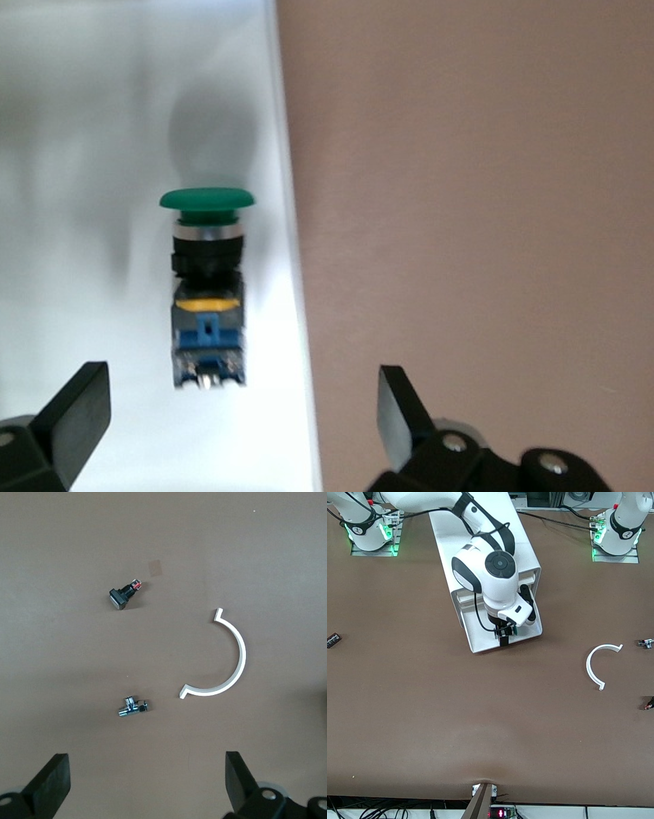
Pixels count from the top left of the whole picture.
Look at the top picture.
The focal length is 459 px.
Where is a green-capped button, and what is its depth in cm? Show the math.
Pixel: (207, 292)
Edges: (206, 189), (206, 388)
Apparent size = 388 − 189 = 199 px
True size ≈ 7.9 cm
Depth = focal length × true size ÷ apparent size = 459 × 7.9 ÷ 199 = 18.2 cm
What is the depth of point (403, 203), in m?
0.29
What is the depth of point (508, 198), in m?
0.29
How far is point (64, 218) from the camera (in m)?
0.20
